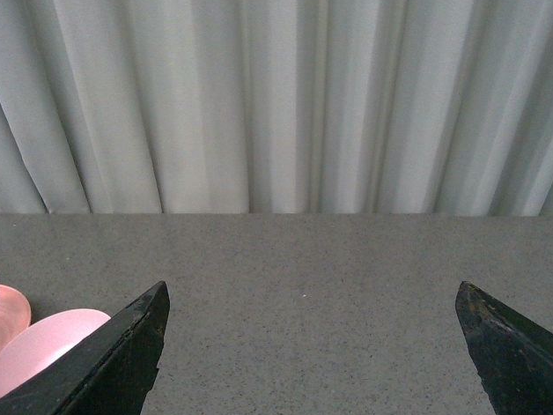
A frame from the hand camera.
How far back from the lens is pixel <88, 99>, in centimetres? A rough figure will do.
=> 57 centimetres, roughly.
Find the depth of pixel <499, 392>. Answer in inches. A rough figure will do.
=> Somewhere near 3 inches.
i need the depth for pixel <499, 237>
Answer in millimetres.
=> Pixel <499, 237> sits about 625 millimetres away.
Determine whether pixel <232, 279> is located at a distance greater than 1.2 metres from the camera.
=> no
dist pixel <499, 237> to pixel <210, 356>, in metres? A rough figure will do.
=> Around 0.54 metres, point to point.
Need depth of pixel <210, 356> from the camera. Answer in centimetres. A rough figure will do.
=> It's roughly 41 centimetres from the lens.
